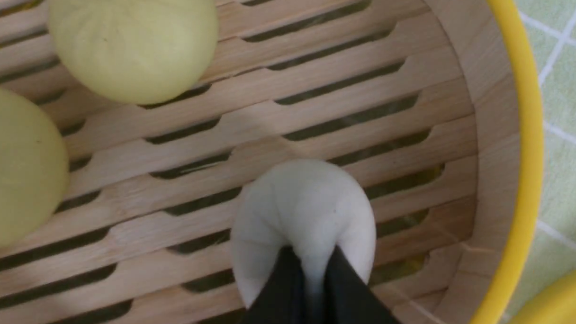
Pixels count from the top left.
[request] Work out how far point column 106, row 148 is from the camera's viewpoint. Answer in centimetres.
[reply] Around 16.0 cm.
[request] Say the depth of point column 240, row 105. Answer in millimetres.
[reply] Around 164 mm.
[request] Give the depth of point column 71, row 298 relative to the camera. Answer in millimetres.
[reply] Around 158 mm.
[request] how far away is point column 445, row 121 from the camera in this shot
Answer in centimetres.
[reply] Around 16.1 cm.
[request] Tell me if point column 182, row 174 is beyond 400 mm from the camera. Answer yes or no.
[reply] No.
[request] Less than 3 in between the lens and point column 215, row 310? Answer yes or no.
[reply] No.
